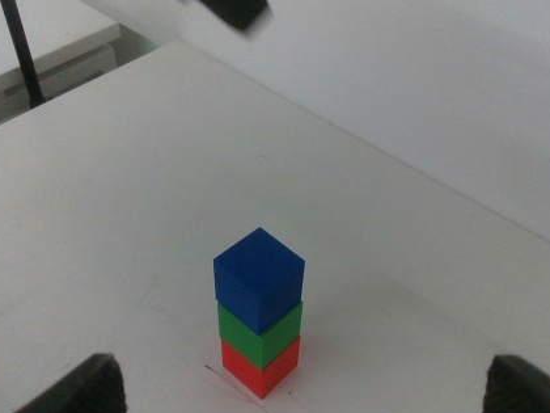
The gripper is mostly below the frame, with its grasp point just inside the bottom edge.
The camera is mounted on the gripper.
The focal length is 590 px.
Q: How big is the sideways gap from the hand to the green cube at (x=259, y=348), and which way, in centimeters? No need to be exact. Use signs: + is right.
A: -2
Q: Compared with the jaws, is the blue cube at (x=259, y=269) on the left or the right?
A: left
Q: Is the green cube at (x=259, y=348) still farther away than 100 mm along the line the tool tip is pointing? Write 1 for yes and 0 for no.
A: 1
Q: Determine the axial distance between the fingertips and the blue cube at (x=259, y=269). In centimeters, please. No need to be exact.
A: 30
